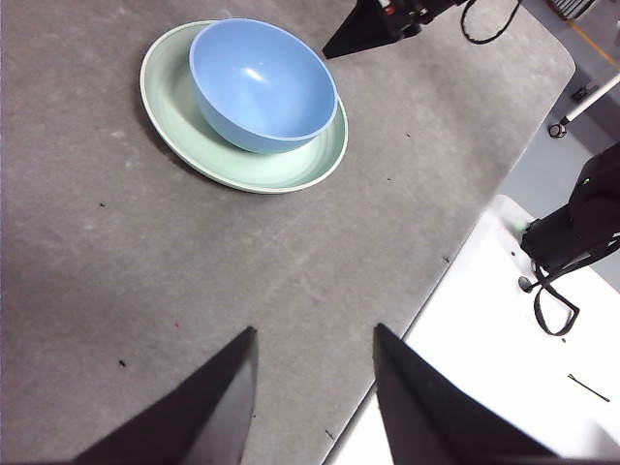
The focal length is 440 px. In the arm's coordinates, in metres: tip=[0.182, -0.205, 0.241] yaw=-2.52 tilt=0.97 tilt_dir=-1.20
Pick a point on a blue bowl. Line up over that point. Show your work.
Blue bowl: at (265, 91)
Spot straight below the gripper: (206, 443)
Error right in the picture ≈ 0.014 m
Error up in the picture ≈ 0.325 m
Picture right, in the arm's axes = (cos(yaw), sin(yaw)) = (cos(-2.52), sin(-2.52)) = (-0.813, -0.582)
Picture up, in the arm's axes = (-sin(yaw), cos(yaw)) = (0.582, -0.813)
Move = error right · picture right + error up · picture up = 0.014 · (-0.813, -0.582) + 0.325 · (0.582, -0.813) = (0.178, -0.272) m
New position = tip + move = (0.182, -0.205) + (0.178, -0.272) = (0.360, -0.477) m
Length of the move = √(0.178² + (-0.272)²) = 0.325 m
Lined up before moving (within 0.02 m)? 0.325 ≥ 0.02, so no
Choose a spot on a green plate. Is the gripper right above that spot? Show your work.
Green plate: at (294, 170)
Spot straight below the gripper: (206, 443)
Error right in the picture ≈ 0.051 m
Error up in the picture ≈ 0.244 m
Picture right, in the arm's axes = (cos(yaw), sin(yaw)) = (cos(-2.52), sin(-2.52)) = (-0.813, -0.582)
Picture up, in the arm's axes = (-sin(yaw), cos(yaw)) = (0.582, -0.813)
Move = error right · picture right + error up · picture up = 0.051 · (-0.813, -0.582) + 0.244 · (0.582, -0.813) = (0.101, -0.228) m
New position = tip + move = (0.182, -0.205) + (0.101, -0.228) = (0.283, -0.433) m
Length of the move = √(0.101² + (-0.228)²) = 0.249 m
Lined up (within 0.02 m)? 0.249 ≥ 0.02, so no
